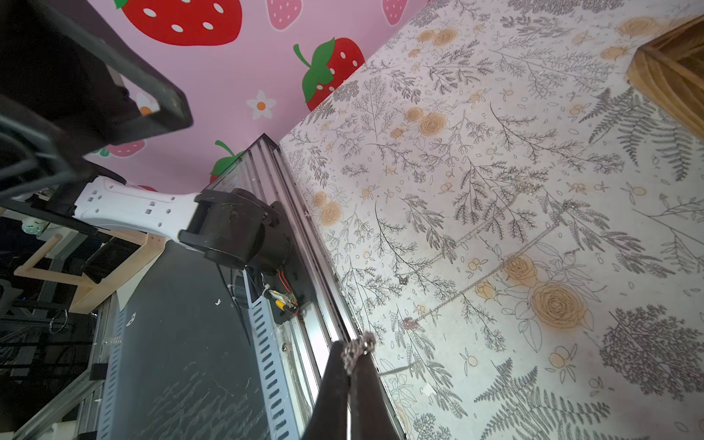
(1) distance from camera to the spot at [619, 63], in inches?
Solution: 11.2in
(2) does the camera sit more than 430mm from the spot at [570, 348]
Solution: no
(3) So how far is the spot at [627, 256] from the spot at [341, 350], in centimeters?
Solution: 28.2cm
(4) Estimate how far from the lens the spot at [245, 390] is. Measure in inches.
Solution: 13.4in
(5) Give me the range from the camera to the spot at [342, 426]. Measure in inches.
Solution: 2.4in
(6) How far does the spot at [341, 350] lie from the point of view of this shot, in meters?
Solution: 0.088m
